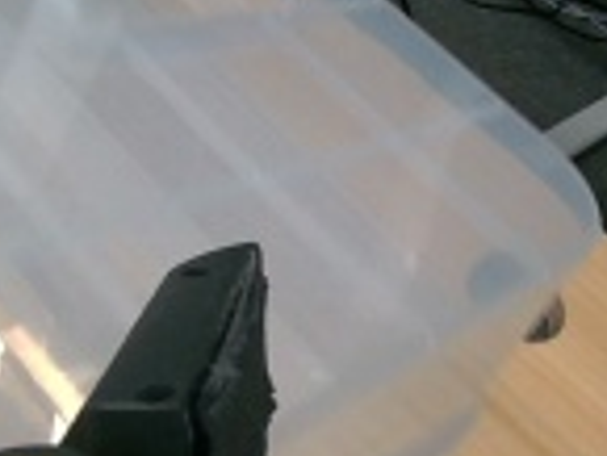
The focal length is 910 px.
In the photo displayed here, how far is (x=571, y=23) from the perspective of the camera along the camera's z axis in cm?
192.1

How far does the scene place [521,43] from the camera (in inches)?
71.39

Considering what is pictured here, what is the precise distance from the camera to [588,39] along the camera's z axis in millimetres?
1895

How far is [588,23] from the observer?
1.93 meters

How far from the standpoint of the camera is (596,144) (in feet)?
5.41

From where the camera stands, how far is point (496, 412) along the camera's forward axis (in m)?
0.39

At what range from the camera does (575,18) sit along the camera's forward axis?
193.2cm

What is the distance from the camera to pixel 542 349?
422 millimetres
